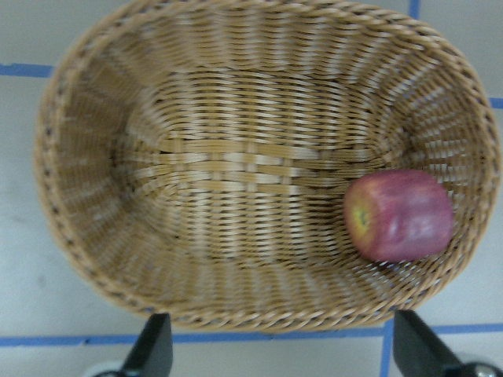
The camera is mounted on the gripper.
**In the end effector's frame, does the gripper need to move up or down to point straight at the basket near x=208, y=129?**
Go up.

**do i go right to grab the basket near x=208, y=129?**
no

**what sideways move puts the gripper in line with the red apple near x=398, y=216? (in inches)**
3.9 in to the right or so.

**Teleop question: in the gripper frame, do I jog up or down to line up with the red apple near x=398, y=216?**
Shift up.

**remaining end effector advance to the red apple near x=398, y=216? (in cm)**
The red apple near x=398, y=216 is 12.3 cm ahead.

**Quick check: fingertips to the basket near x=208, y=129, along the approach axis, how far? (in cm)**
About 16.2 cm, forward only.

